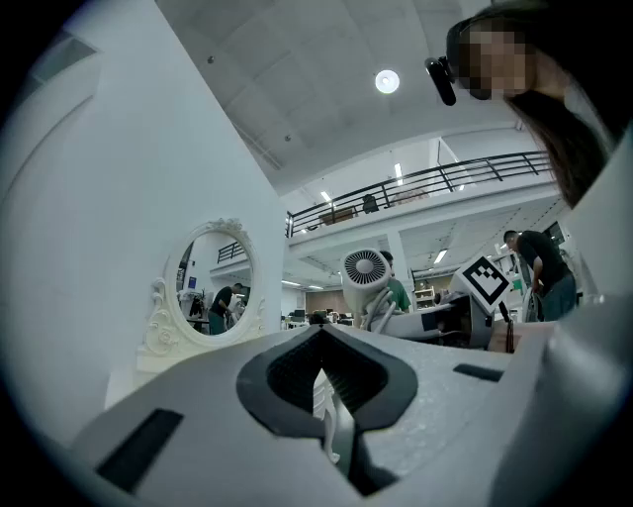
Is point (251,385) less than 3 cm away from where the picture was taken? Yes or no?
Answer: No.
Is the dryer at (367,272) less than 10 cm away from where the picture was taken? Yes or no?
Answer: No.
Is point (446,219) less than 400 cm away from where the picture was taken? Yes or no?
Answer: Yes.
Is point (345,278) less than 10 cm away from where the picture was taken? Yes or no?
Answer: No.
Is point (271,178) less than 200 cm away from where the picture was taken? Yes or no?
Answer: No.
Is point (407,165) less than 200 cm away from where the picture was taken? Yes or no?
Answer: No.
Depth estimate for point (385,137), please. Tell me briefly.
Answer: Depth: 326 cm.
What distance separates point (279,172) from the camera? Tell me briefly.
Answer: Maybe 471 cm.
